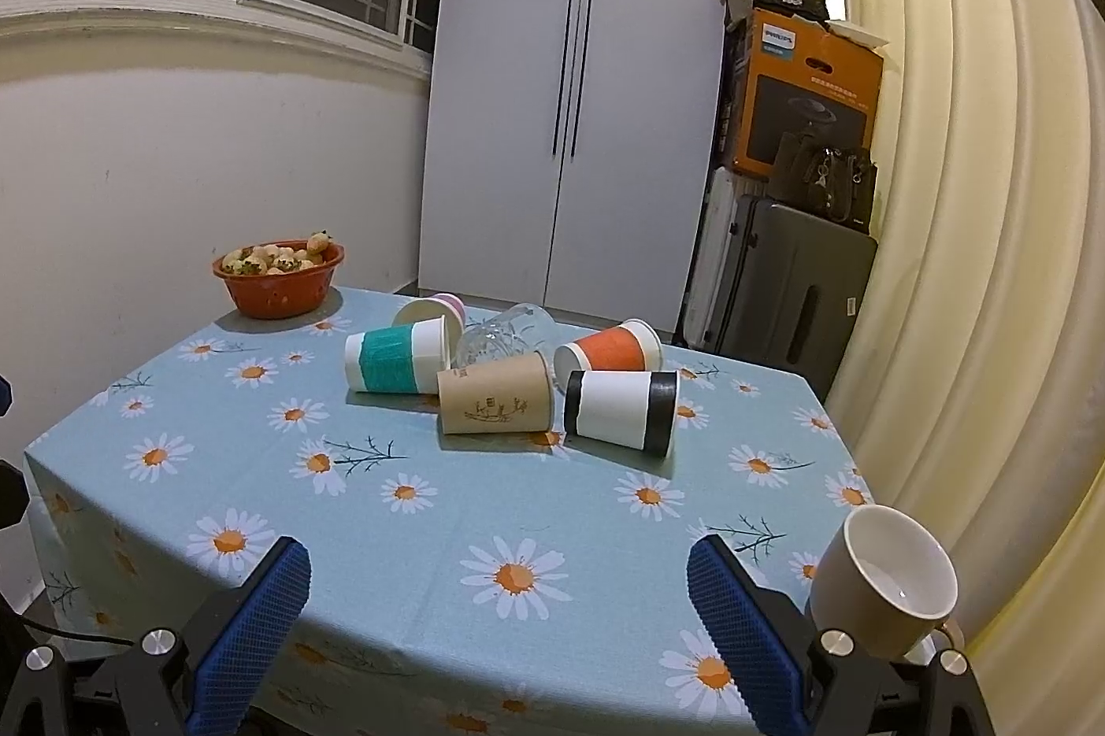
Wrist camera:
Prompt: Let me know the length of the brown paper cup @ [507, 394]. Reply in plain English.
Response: About 0.086 m.

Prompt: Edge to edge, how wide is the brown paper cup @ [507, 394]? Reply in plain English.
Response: The brown paper cup @ [507, 394]: about 0.056 m.

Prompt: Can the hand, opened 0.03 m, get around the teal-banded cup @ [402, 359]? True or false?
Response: false

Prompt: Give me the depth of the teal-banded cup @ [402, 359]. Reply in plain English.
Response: 0.411 m from the camera.

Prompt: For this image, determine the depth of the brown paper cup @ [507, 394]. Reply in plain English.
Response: Depth: 0.373 m.

